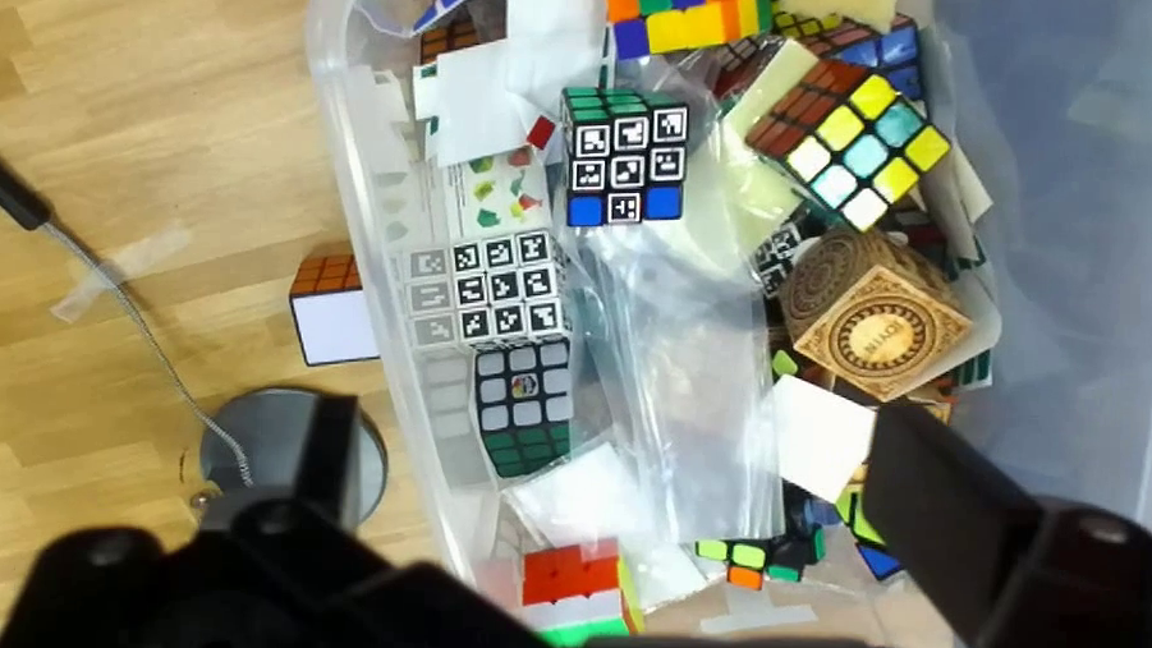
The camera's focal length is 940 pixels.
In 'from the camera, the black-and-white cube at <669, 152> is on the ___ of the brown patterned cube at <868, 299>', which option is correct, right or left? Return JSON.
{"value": "left"}
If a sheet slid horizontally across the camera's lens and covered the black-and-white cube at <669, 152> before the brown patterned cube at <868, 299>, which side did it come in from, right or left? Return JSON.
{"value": "left"}
